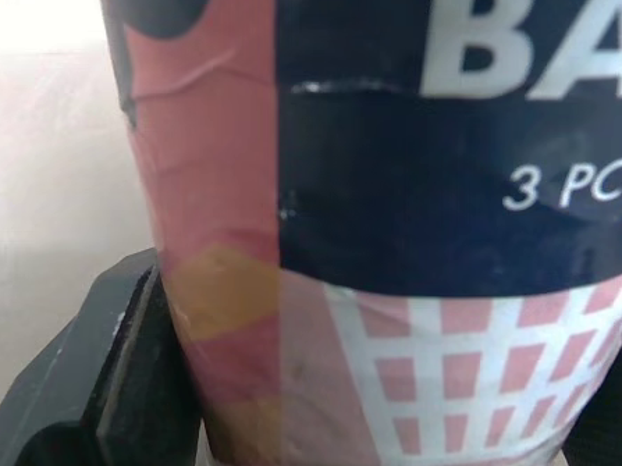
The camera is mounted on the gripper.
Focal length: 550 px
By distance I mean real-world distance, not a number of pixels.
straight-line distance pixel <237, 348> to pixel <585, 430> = 1.9 in
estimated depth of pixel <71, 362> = 2.4 in
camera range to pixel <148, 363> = 2.5 in
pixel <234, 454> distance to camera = 2.6 in
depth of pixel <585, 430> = 2.9 in
